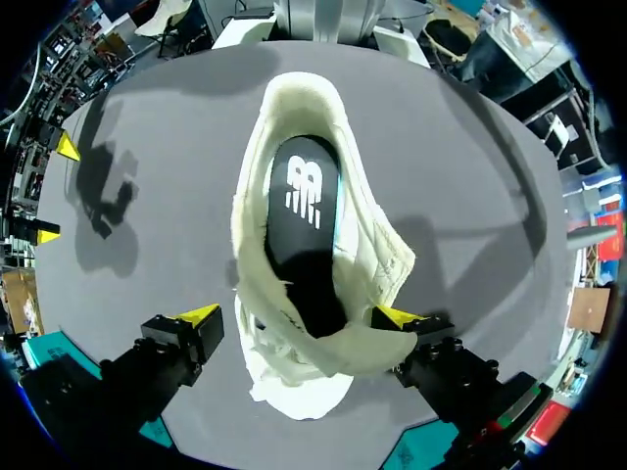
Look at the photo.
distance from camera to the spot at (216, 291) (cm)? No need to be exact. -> The spot at (216, 291) sits about 20 cm away.
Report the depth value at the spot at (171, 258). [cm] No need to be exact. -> It's about 20 cm away.
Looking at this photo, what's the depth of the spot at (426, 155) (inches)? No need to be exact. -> Around 9 in.
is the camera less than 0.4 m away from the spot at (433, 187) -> Yep
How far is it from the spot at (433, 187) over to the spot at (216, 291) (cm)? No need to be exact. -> About 28 cm, straight-line.
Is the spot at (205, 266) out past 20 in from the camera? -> Nope
